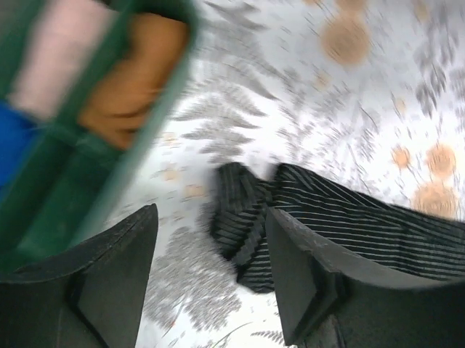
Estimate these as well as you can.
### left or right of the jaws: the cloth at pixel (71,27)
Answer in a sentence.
For alignment with the cloth at pixel (71,27), the direction of travel is left.

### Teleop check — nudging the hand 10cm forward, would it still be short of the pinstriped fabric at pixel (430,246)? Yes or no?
no

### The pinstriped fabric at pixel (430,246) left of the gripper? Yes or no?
no

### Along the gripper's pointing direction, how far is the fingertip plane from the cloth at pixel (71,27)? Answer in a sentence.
Along the gripper's pointing direction, the cloth at pixel (71,27) lies ahead of the fingertips by 139mm.

